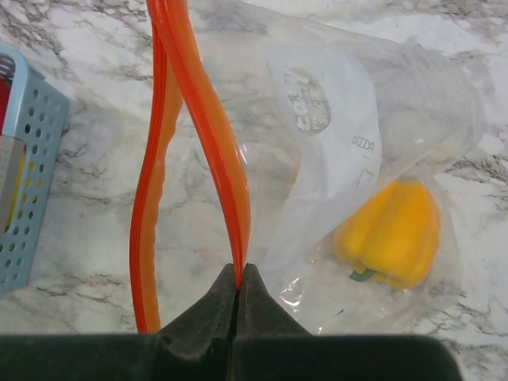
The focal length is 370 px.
Tell me how far into the scene the yellow pepper @ (x=389, y=241) sits, measured from the camera.
a. 1460 millimeters
b. 677 millimeters
c. 314 millimeters
c. 314 millimeters
Looking at the picture, what's the actual width of the yellow pepper @ (x=389, y=241)?
a. 100 millimeters
b. 178 millimeters
c. 569 millimeters
d. 318 millimeters
a. 100 millimeters
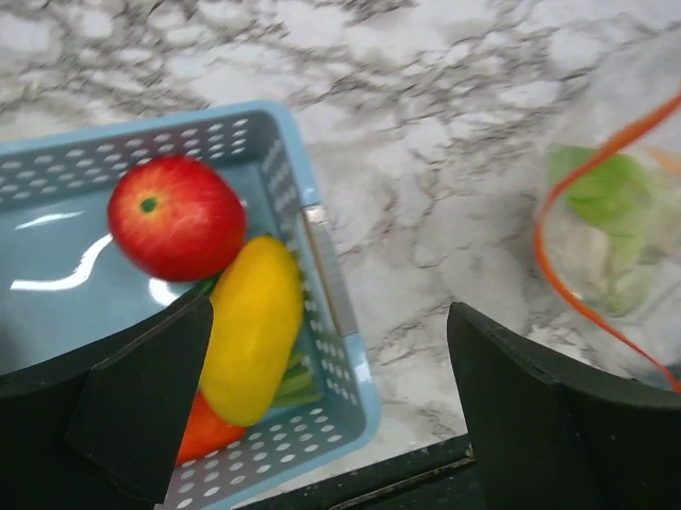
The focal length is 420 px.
Tell me how far into the scene the fruit @ (x=176, y=217) sits, measured from the camera.
a. 400 millimeters
b. 225 millimeters
b. 225 millimeters
Looking at the picture, what's the actual width of the fruit @ (x=176, y=217)?
a. 37 millimeters
b. 76 millimeters
b. 76 millimeters
